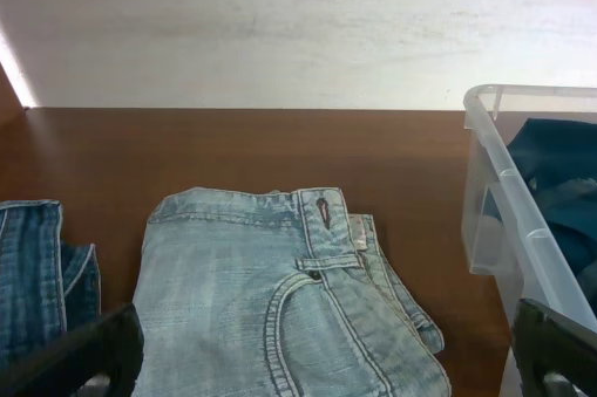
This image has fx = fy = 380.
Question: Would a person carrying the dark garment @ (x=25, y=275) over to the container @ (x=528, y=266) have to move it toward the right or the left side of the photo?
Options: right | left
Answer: right

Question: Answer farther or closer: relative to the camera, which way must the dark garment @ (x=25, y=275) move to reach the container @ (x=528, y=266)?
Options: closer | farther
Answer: closer

